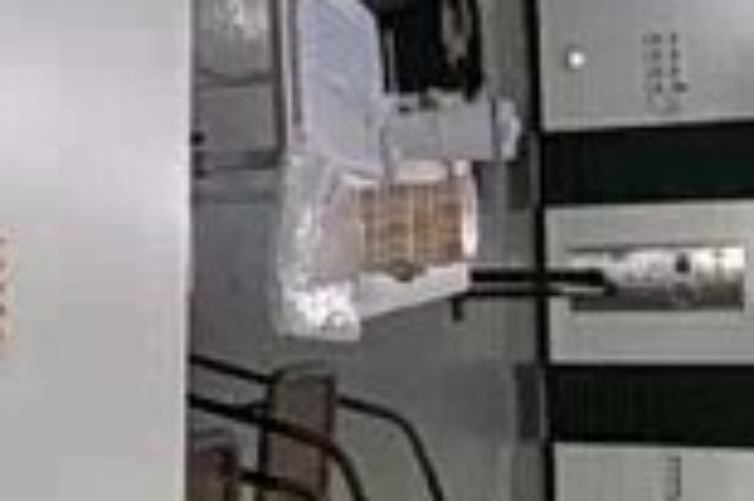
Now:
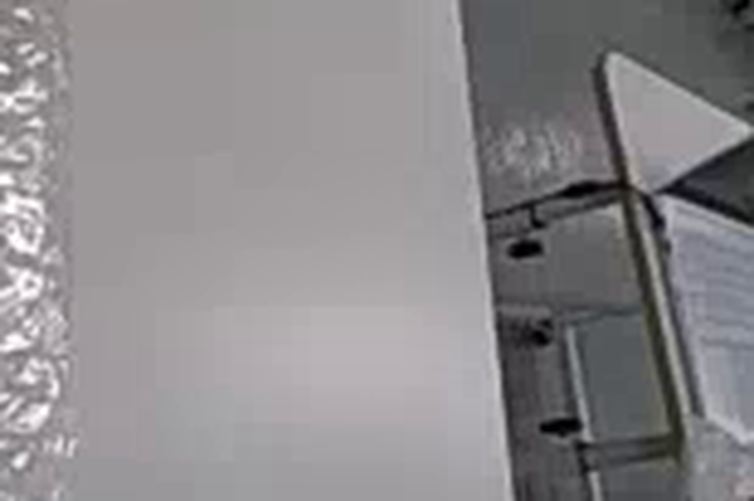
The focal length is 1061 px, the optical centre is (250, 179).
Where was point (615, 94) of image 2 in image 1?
out of view
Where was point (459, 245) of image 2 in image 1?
out of view
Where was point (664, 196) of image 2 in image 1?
out of view
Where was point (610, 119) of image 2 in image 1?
out of view
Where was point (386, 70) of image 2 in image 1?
out of view
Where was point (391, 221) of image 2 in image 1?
out of view
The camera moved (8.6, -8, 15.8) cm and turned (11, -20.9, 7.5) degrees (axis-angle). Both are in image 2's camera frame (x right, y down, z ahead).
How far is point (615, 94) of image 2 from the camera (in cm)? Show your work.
Same point in image 1: out of view, so can't triangulate
Depth ≈ 105.1 cm
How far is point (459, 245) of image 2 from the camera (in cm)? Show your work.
Same point in image 1: out of view, so can't triangulate
Depth ≈ 51.4 cm
